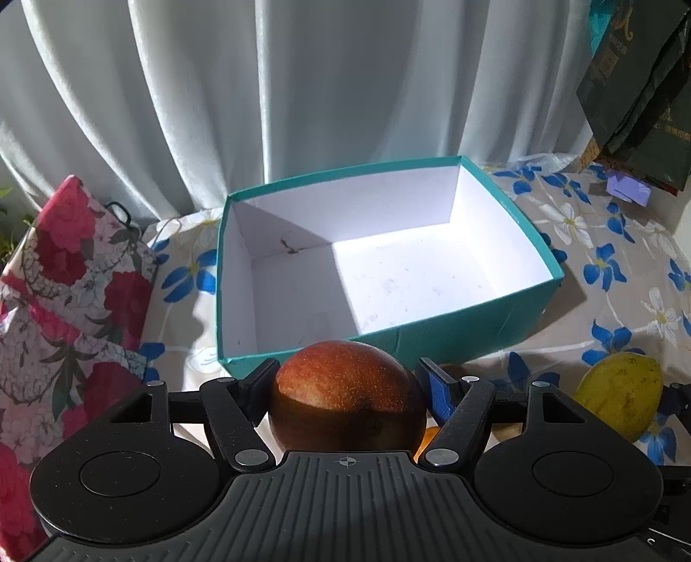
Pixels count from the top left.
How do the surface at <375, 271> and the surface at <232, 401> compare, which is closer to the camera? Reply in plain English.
The surface at <232, 401> is the nearer one.

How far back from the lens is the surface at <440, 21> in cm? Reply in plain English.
About 33.0 cm from the camera.

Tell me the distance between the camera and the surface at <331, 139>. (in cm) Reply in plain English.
It's roughly 45.7 cm from the lens.

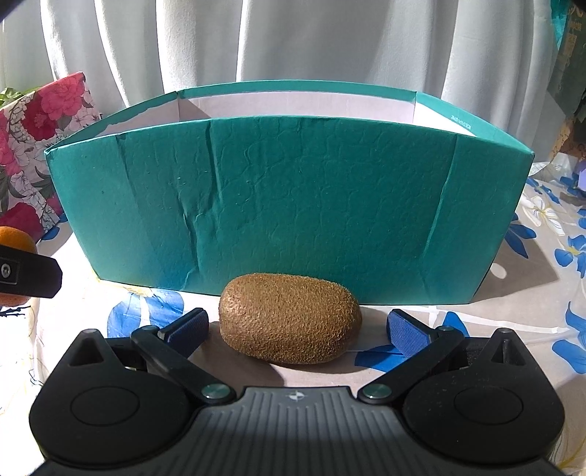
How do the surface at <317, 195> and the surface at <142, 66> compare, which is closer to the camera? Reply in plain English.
The surface at <317, 195> is the nearer one.

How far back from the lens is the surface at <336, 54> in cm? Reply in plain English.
About 34.7 cm from the camera.

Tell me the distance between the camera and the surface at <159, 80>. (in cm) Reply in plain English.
It's roughly 38.6 cm from the lens.

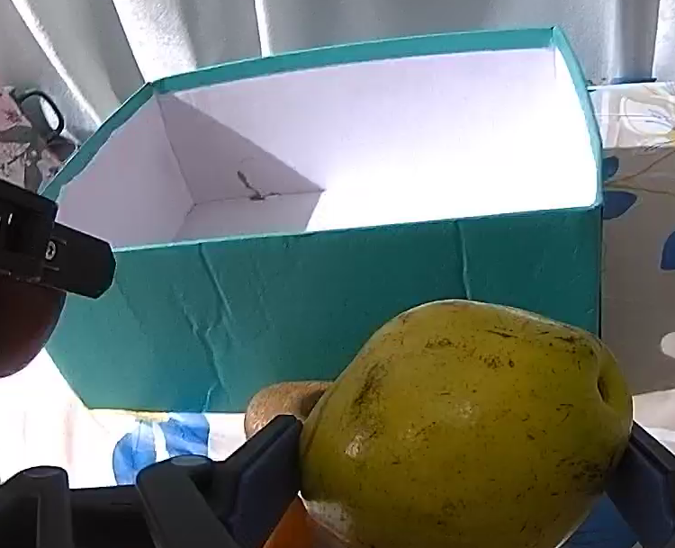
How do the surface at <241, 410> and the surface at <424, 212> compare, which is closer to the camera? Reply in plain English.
The surface at <241, 410> is the nearer one.

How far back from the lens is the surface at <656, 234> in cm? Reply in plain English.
About 37.1 cm from the camera.

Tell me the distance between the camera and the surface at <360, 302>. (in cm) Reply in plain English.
It's roughly 27.3 cm from the lens.

